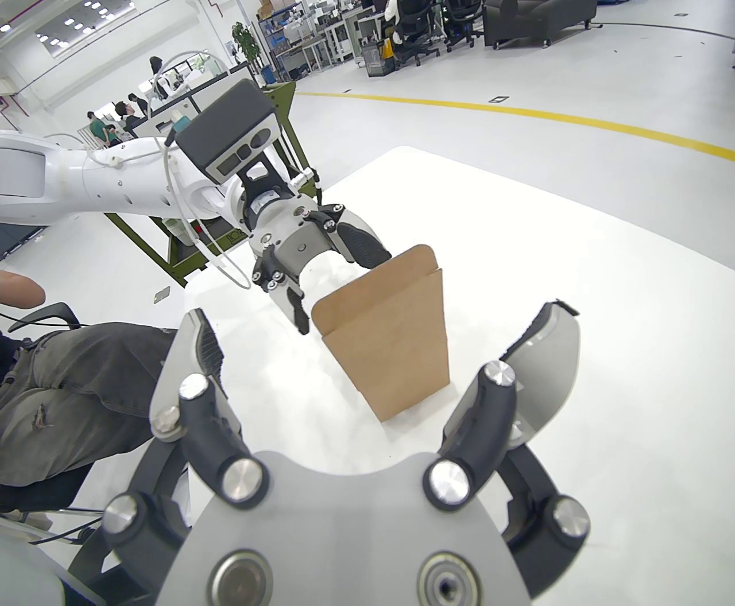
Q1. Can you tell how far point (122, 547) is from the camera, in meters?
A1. It's roughly 0.06 m from the lens.

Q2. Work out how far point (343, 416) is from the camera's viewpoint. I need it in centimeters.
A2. Estimated at 30 cm.

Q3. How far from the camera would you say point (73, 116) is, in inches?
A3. Around 158 in.

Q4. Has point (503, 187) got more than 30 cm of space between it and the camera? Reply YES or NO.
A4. YES

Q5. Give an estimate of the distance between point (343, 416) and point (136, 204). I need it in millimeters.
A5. Roughly 351 mm in a straight line.

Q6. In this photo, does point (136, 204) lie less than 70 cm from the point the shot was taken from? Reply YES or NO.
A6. YES

